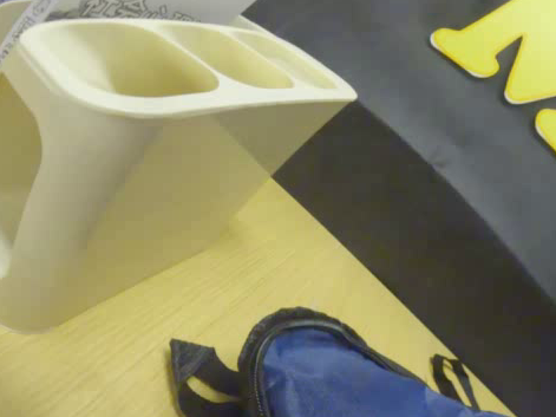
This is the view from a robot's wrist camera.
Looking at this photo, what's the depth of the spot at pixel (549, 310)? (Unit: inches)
The camera is 17.4 in from the spot at pixel (549, 310).
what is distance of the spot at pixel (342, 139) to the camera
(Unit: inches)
Estimated at 21.8 in.
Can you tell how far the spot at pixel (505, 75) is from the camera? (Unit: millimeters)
Somewhere near 466 mm.
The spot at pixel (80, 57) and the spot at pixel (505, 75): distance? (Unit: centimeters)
Around 54.8 cm.
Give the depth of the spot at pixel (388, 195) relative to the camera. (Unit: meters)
I'd estimate 0.532 m.
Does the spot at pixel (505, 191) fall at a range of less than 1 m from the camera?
yes
